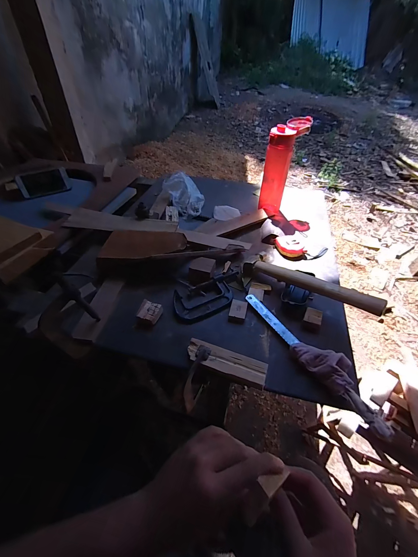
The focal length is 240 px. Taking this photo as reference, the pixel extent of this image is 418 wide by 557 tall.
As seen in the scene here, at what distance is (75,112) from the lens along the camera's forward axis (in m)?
1.13

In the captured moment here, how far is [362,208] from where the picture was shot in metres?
2.28

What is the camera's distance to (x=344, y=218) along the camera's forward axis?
2.16 meters

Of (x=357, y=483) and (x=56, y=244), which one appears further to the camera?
(x=357, y=483)

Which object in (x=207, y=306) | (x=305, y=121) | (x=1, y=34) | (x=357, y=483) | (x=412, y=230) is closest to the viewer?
(x=207, y=306)

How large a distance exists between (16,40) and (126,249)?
1.10m

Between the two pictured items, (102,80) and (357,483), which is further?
(102,80)

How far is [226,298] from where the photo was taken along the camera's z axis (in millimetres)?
520

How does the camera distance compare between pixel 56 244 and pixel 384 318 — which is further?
pixel 384 318

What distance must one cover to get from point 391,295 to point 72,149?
201.8cm

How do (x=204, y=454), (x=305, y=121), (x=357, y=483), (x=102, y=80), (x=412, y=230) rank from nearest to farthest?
1. (x=204, y=454)
2. (x=305, y=121)
3. (x=357, y=483)
4. (x=102, y=80)
5. (x=412, y=230)

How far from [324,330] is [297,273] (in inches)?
5.03

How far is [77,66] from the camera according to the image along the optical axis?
139.7 cm

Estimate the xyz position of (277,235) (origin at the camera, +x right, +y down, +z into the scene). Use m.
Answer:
(0.186, -0.117, 0.656)

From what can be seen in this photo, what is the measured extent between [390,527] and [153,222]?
127.9cm

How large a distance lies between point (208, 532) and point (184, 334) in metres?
0.31

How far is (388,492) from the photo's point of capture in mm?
869

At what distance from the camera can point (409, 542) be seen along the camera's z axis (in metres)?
0.79

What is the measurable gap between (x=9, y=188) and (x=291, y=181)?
8.038 ft

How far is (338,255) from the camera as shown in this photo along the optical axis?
5.819 ft

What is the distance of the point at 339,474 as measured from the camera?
0.91 meters

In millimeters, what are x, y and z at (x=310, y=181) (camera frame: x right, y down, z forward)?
(1087, -1037, 2560)

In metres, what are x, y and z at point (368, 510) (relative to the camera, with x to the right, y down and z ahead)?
(0.561, 0.819, 0.845)
